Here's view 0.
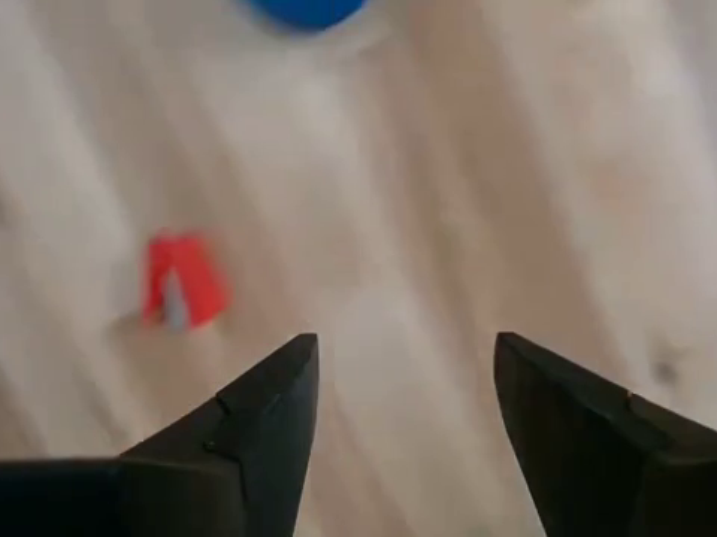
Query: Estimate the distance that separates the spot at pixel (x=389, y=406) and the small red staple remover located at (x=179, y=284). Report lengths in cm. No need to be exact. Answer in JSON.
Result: {"answer_cm": 11}
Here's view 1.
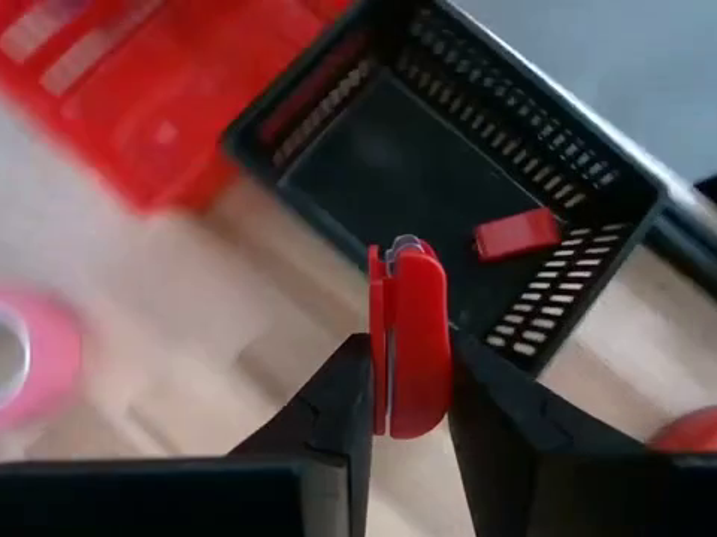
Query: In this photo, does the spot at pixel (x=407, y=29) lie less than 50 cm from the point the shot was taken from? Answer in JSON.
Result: {"answer": true}
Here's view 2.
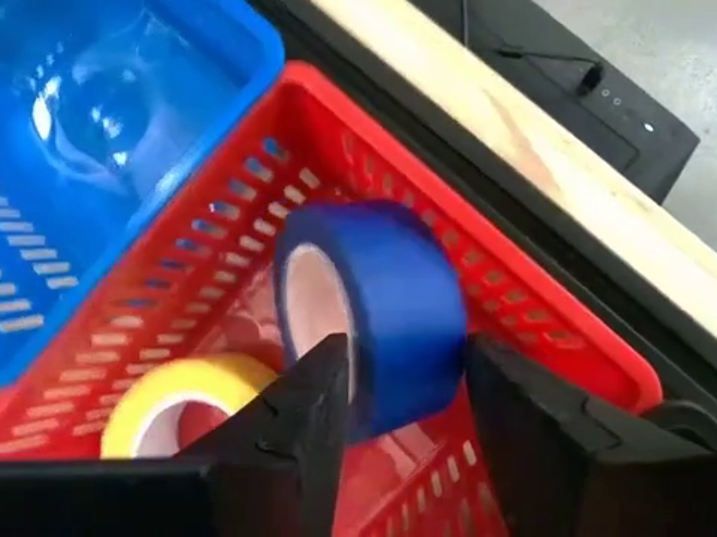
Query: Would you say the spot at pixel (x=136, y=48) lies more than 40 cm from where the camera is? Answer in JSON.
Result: {"answer": false}
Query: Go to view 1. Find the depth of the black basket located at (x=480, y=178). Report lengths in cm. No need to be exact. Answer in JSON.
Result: {"answer_cm": 25}
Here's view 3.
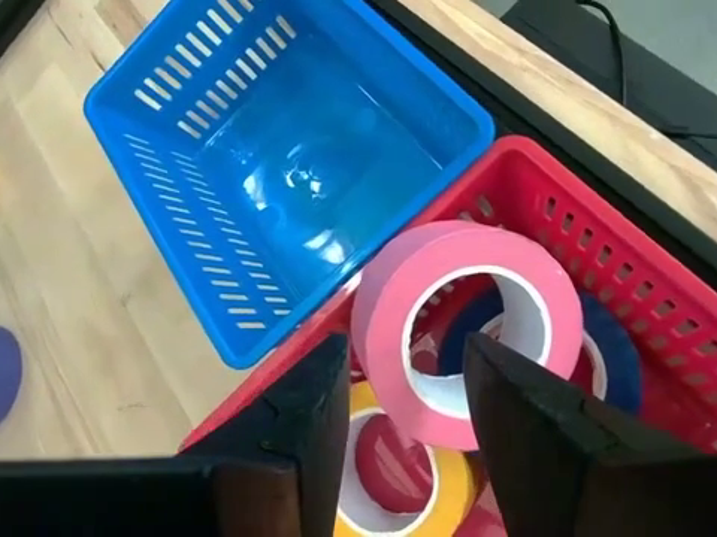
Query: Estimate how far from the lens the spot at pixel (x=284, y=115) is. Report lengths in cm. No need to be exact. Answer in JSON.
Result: {"answer_cm": 24}
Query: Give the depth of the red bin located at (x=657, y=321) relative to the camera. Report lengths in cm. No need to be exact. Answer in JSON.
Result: {"answer_cm": 13}
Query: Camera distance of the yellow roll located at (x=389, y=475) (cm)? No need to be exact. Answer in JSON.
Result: {"answer_cm": 18}
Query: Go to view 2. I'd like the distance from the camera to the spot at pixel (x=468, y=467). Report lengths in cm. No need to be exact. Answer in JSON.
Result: {"answer_cm": 14}
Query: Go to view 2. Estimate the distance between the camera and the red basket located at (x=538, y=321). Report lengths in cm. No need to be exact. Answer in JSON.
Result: {"answer_cm": 12}
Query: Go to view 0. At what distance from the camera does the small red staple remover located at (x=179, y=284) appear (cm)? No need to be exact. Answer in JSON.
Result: {"answer_cm": 20}
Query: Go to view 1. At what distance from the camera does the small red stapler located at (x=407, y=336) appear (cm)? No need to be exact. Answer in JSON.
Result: {"answer_cm": 10}
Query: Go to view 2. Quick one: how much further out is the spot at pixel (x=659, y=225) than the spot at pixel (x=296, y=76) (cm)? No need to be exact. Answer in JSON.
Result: {"answer_cm": 4}
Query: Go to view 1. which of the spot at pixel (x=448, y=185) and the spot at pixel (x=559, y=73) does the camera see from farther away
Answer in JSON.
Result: {"answer": "spot at pixel (x=559, y=73)"}
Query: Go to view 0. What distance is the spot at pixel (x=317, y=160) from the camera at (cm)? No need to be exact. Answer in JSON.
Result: {"answer_cm": 20}
